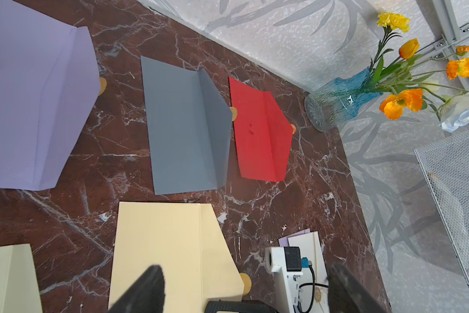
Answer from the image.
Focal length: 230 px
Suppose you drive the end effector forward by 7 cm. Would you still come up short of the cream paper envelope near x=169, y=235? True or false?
True.
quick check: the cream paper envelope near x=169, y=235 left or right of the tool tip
Left.
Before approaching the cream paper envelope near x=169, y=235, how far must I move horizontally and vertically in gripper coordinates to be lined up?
10.4 cm to the left, then 16.2 cm down.
